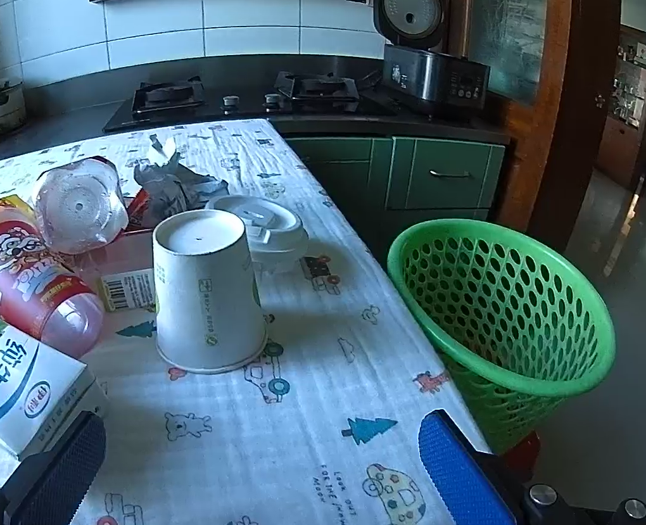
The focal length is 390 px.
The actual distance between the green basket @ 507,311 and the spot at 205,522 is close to 475 millimeters.
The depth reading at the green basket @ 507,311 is 501 millimeters.
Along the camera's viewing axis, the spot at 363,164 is 965 millimeters out.
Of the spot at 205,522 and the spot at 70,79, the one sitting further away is the spot at 70,79.
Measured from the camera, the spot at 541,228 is 1110 millimeters away.
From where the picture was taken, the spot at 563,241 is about 1182 millimeters away.
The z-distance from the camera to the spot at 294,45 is 1223 millimeters.
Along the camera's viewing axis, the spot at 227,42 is 1150 millimeters out.
